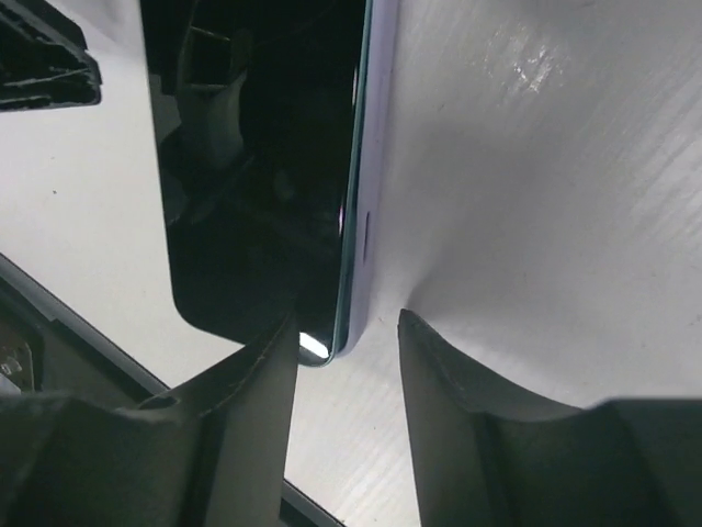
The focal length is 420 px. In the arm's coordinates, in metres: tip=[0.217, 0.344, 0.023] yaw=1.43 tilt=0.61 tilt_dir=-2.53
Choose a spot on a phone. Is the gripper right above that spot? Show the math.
Phone: at (271, 88)
Where the gripper would land: (349, 311)
Gap right in the picture ≈ -0.024 m
Gap up in the picture ≈ 0.073 m
Picture right, in the arm's axes = (cos(yaw), sin(yaw)) = (cos(1.43), sin(1.43)) = (0.140, 0.990)
Picture up, in the arm's axes = (-sin(yaw), cos(yaw)) = (-0.990, 0.140)
Move = gap right × picture right + gap up × picture up = -0.024 × (0.140, 0.990) + 0.073 × (-0.990, 0.140) = (-0.076, -0.014) m
New position = tip + move = (0.217, 0.344) + (-0.076, -0.014) = (0.141, 0.330) m
Length of the move = √((-0.076)² + (-0.014)²) = 0.077 m
Lined up (within 0.02 m)? 0.077 ≥ 0.02, so no
